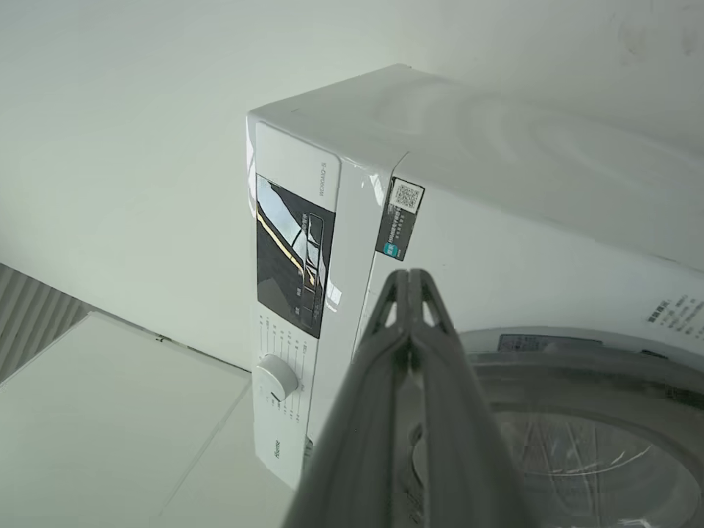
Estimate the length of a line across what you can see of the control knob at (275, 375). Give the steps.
Actual size ≈ 5.5 cm
Edge pixels: (261, 359), (291, 394)
Size in pixels = √((291 − 261)² + (394 − 359)²) = 46 px
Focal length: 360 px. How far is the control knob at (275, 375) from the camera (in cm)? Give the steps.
Distance from the camera = focal length × actual size ÷ size in pixels = 360 × 5.5 ÷ 46 = 43.0 cm
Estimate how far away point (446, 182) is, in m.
0.28
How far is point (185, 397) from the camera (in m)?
1.54
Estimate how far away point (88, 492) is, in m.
1.16
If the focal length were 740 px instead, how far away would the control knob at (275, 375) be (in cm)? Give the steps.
Distance from the camera = focal length × actual size ÷ size in pixels = 740 × 5.5 ÷ 46 = 88.5 cm
